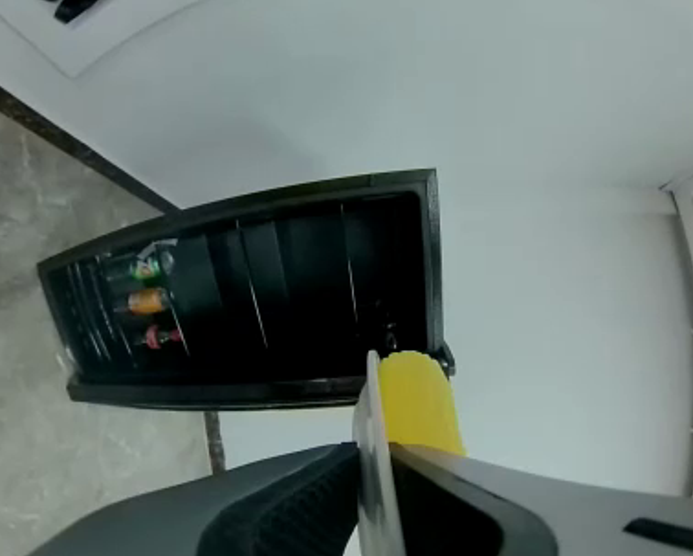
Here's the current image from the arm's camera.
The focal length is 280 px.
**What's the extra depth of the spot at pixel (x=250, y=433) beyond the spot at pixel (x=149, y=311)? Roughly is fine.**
About 478 millimeters

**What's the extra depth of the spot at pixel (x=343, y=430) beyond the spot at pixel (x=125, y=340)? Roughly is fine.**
About 445 millimeters

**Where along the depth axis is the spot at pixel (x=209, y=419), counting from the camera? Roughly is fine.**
About 1185 millimeters

